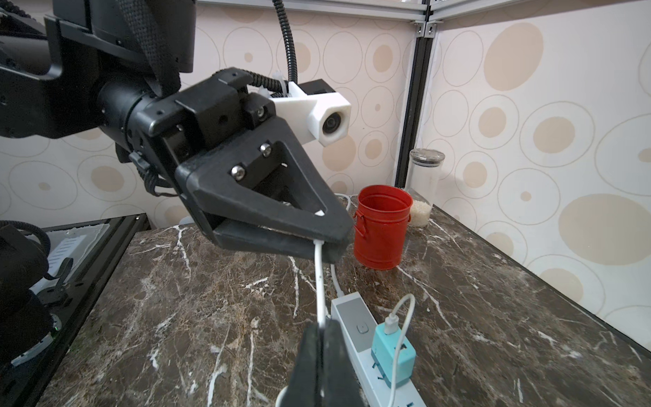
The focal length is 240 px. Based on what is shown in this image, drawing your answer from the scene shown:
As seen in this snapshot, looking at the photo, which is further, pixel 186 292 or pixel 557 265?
pixel 557 265

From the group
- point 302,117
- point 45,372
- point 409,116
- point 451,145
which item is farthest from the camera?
point 409,116

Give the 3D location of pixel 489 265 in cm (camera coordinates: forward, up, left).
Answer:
(44.2, -10.7, -30.4)

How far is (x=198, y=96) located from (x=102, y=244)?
0.542 meters

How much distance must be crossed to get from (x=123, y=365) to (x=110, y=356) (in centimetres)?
2.7

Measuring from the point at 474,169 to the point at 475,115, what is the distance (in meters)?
0.114

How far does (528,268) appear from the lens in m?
0.462

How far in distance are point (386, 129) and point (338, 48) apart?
0.812 ft

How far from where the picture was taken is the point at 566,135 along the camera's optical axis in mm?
399

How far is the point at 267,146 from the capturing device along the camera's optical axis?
0.432ft

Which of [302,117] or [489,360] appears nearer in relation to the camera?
[302,117]

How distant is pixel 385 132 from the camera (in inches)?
27.60

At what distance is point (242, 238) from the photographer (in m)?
0.140

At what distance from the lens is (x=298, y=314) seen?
350mm

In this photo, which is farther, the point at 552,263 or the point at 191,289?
the point at 552,263

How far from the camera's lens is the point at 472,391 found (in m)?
0.271

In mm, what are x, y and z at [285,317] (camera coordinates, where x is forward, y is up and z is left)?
(345, -155, 59)

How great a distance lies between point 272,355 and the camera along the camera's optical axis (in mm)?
299

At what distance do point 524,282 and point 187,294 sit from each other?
1.851 ft

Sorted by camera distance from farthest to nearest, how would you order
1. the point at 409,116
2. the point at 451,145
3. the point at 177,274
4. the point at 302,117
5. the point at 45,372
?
the point at 409,116 > the point at 451,145 > the point at 177,274 > the point at 45,372 > the point at 302,117

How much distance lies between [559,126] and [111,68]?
0.594 metres

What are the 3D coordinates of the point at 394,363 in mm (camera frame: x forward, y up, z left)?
(225, -141, -66)

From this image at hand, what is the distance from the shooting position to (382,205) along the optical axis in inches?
18.30
